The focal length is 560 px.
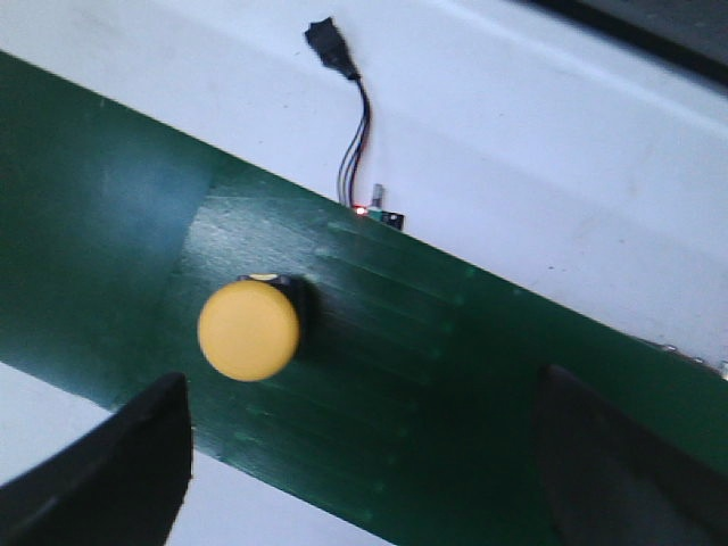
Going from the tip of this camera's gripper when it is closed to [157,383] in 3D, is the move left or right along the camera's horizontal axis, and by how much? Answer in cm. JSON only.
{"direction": "left", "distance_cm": 4.1}

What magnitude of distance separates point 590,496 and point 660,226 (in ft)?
1.02

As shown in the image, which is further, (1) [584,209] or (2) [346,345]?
(1) [584,209]

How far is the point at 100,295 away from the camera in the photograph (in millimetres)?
286

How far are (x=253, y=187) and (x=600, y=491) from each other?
231mm

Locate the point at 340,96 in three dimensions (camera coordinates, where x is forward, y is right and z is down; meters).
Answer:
(0.358, -0.013, -0.104)

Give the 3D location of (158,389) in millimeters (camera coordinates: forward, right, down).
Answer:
(103, -37, 24)

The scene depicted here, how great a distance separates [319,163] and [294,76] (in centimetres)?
5.8

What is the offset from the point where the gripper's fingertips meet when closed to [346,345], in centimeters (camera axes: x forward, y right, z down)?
(17.0, -1.0, 1.2)

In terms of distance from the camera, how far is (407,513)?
0.939 ft

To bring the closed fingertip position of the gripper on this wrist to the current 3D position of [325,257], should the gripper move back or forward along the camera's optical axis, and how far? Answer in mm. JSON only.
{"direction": "forward", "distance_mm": 170}

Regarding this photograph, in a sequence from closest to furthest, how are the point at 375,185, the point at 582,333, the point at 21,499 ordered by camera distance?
the point at 21,499 → the point at 582,333 → the point at 375,185

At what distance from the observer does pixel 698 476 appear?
0.07 m

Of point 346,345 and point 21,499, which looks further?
point 346,345

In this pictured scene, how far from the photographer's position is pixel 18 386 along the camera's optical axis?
358mm

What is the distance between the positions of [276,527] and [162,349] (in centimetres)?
15.0

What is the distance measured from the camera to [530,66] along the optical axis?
0.36 m

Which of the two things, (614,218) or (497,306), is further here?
(614,218)

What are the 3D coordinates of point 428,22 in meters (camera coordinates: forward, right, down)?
(0.361, 0.043, -0.152)

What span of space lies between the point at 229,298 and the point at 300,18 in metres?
0.24

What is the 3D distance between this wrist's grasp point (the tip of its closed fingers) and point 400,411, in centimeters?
17.7

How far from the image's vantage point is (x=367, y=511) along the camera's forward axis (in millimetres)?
286

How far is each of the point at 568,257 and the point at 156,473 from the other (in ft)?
1.02

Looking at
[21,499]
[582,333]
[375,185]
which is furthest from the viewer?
[375,185]

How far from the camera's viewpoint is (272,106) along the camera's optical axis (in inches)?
14.02

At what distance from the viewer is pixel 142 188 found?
0.29 metres

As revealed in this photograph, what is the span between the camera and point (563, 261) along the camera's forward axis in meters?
0.35
